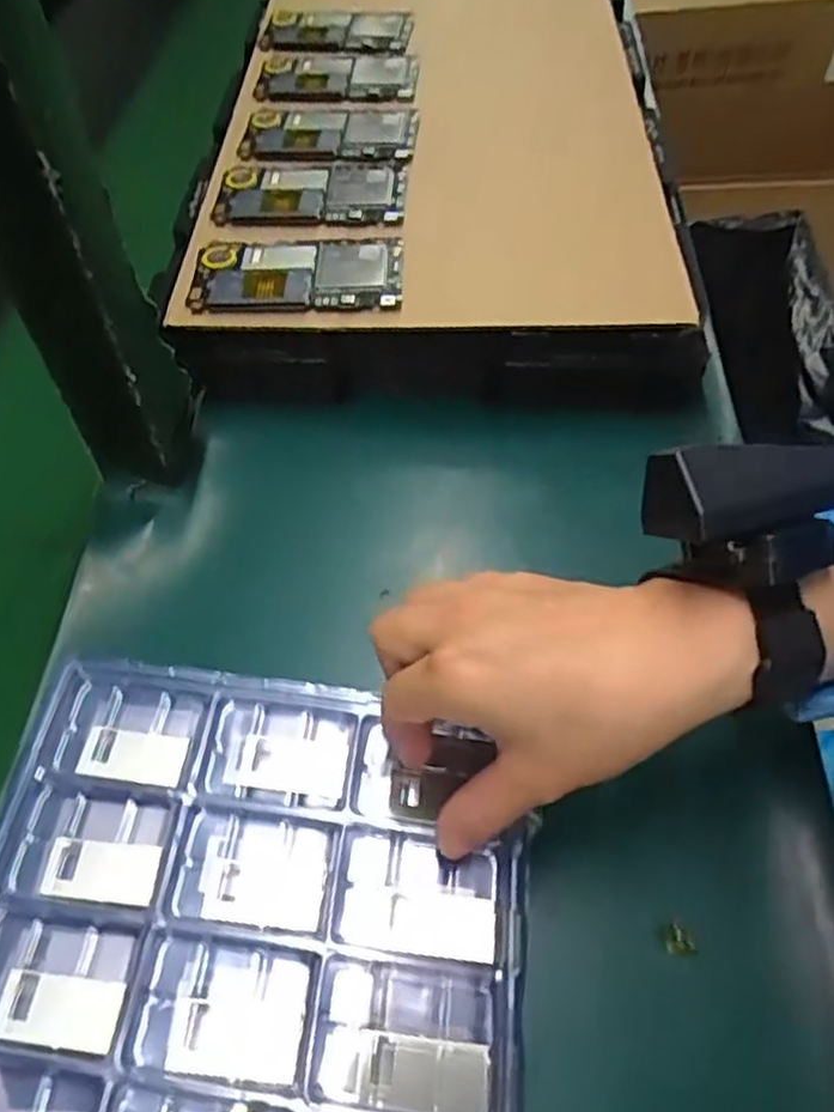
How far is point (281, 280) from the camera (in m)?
0.460
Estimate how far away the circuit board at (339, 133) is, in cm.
55.5
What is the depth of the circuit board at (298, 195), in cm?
51.3
